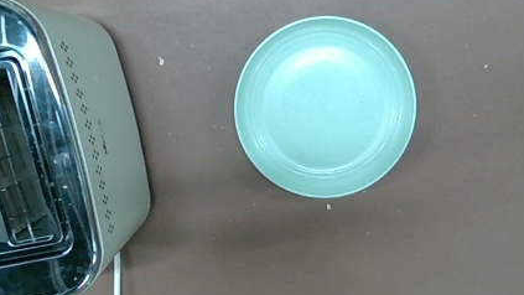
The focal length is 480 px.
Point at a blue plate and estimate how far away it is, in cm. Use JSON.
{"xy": [326, 89], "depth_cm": 53.6}
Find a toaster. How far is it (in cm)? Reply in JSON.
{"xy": [29, 77], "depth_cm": 35.8}
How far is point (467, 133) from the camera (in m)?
0.552
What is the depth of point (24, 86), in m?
0.359
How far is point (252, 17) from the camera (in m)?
0.530
